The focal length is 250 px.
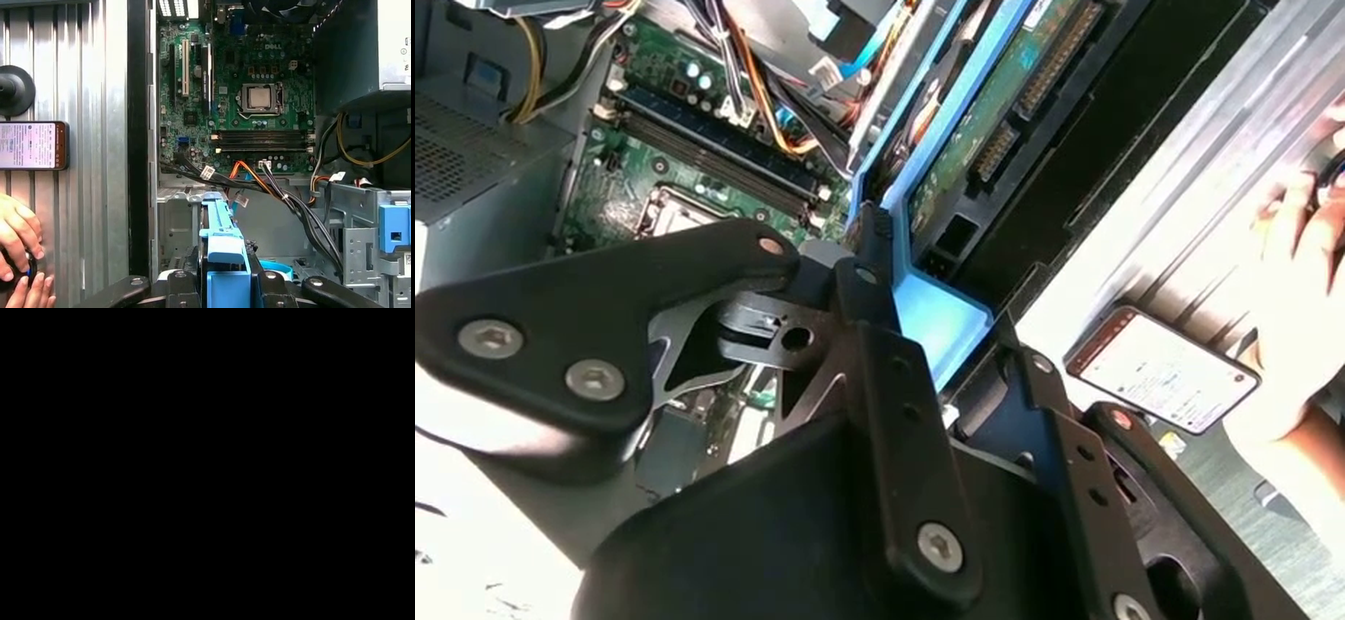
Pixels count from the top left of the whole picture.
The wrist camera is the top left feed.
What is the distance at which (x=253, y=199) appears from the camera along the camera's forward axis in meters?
0.420

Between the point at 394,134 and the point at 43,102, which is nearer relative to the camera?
the point at 394,134

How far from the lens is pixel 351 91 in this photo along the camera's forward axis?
31.2 cm

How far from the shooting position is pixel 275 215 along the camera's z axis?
1.378ft

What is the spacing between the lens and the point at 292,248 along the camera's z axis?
1.379 ft

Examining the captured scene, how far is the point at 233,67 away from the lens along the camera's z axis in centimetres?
40.2

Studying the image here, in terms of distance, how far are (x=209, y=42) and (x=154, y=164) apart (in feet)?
0.649

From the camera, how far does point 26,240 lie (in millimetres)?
384

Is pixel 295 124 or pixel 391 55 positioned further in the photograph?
pixel 295 124

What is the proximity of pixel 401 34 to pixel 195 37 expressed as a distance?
26.5 centimetres

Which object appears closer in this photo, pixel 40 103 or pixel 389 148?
pixel 389 148

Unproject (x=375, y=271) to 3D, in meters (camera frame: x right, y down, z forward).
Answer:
(0.174, 0.118, 0.257)

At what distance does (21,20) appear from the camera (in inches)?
16.43

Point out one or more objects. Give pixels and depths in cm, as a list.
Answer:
- phone (32, 145): 40.2 cm

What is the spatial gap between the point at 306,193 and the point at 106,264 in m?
0.348

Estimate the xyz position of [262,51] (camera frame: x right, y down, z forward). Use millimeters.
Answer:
(90, -167, 402)

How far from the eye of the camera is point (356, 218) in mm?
292

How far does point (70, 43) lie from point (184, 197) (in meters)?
0.344
